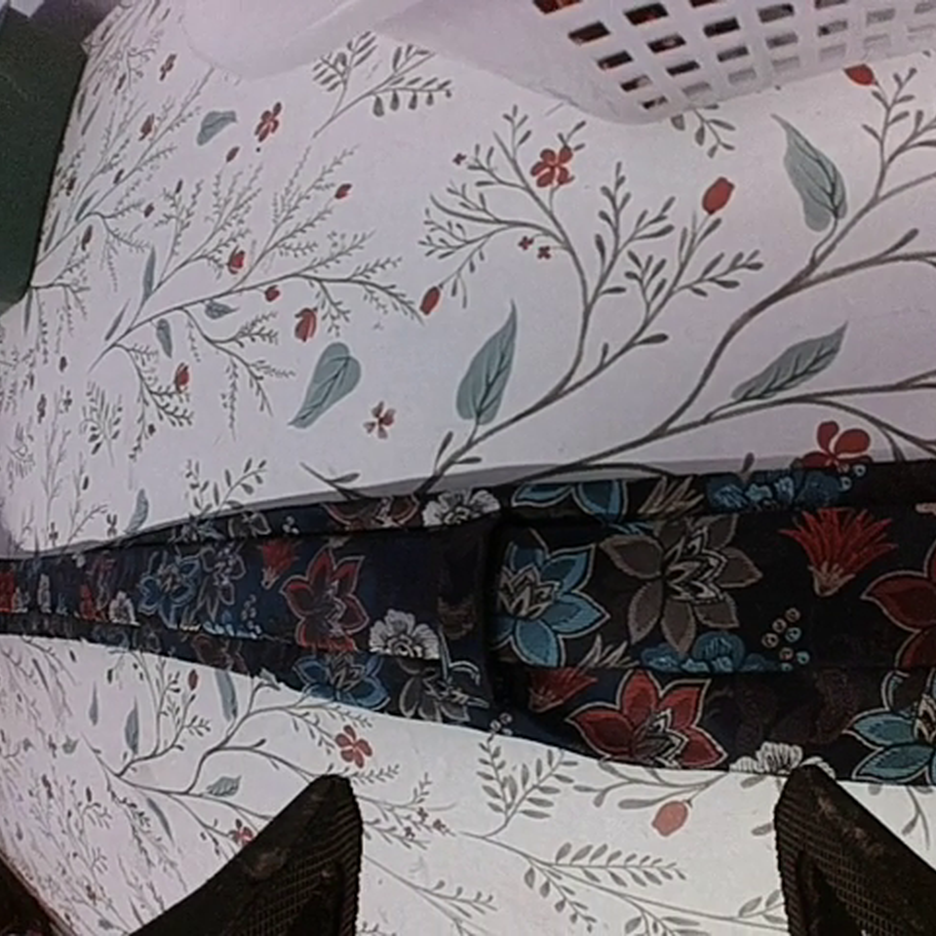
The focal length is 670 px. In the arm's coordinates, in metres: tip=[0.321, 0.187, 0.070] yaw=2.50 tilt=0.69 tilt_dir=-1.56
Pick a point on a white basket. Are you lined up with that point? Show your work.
White basket: at (626, 59)
Where the gripper would land if lowered vertically: (669, 716)
Offset right in the picture ~ 0.010 m (measured parallel to the ground, though from here the point appears left of the landing spot)
Offset up in the picture ~ 0.131 m
Picture right, in the arm's axes = (cos(yaw), sin(yaw)) = (cos(2.50), sin(2.50)) = (-0.801, 0.598)
Picture up, in the arm's axes = (-sin(yaw), cos(yaw)) = (-0.598, -0.801)
Move = offset right * picture right + offset up * picture up = 0.010 * (-0.801, 0.598) + 0.131 * (-0.598, -0.801) = (-0.086, -0.099) m
Target = tip + move = (0.321, 0.187) + (-0.086, -0.099) = (0.235, 0.088) m
Length of the move = sqrt((-0.086)**2 + (-0.099)**2) = 0.131 m
Lined up (within 0.02 m)? 0.131 >= 0.02, so no
